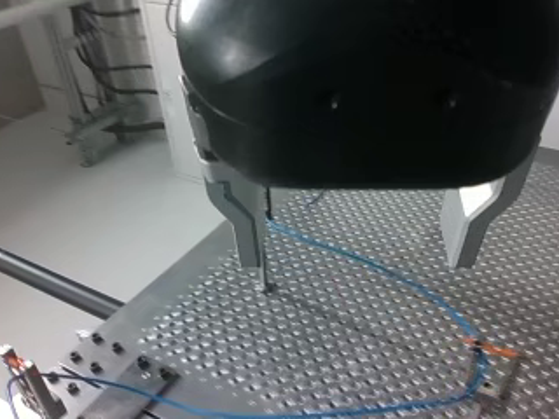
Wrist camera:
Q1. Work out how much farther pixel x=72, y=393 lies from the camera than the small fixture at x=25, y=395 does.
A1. 14.5 centimetres

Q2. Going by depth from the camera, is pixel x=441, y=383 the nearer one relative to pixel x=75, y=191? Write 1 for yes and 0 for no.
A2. 1

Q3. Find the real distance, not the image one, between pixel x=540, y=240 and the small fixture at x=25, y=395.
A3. 61.6 centimetres

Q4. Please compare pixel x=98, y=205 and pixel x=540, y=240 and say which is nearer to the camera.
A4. Pixel x=540, y=240

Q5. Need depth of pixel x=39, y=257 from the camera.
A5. 187.9 centimetres

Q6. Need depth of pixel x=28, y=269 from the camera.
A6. 75.1 centimetres

